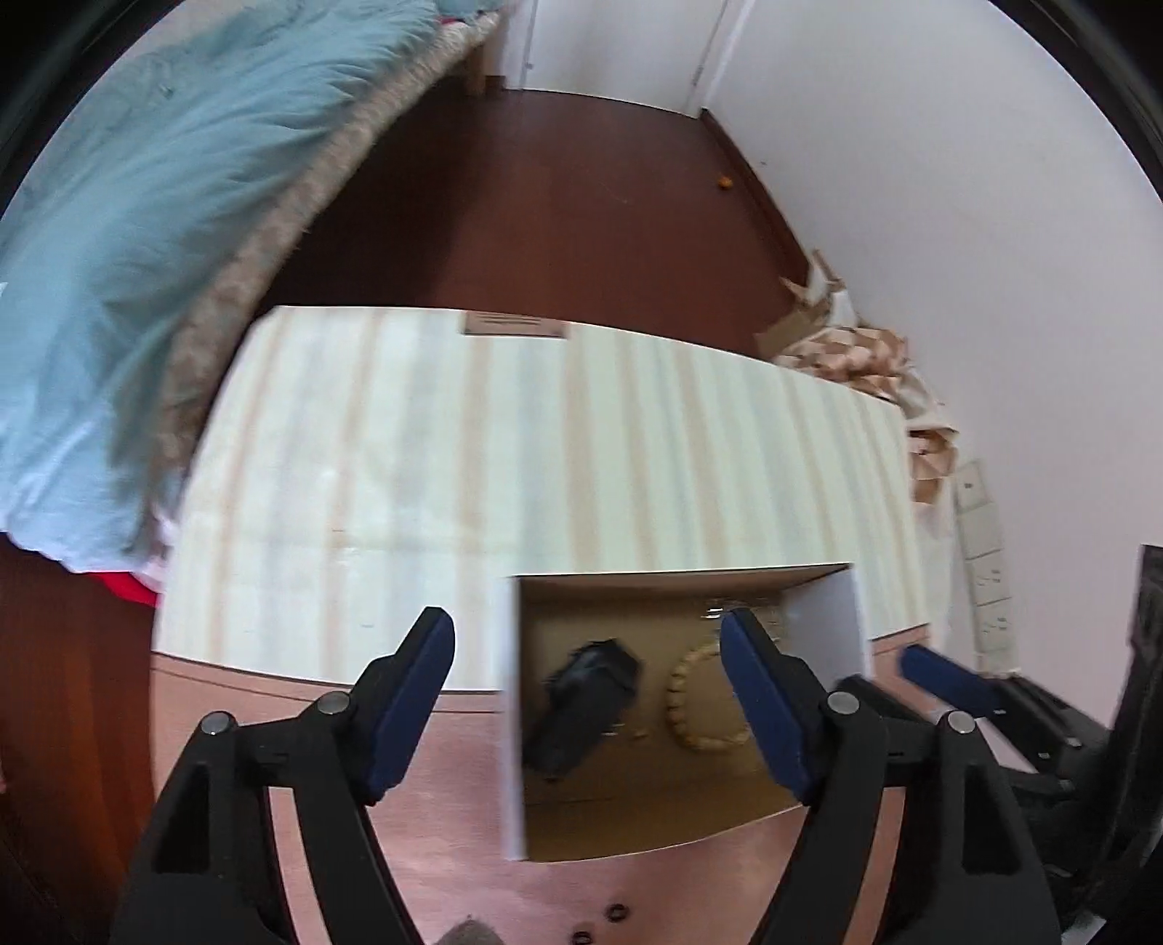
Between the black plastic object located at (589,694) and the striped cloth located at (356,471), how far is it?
~7.3 inches
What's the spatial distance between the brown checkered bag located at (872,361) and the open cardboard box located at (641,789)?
~28.8 inches
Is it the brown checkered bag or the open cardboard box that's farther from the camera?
The brown checkered bag
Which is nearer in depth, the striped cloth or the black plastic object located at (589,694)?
The black plastic object
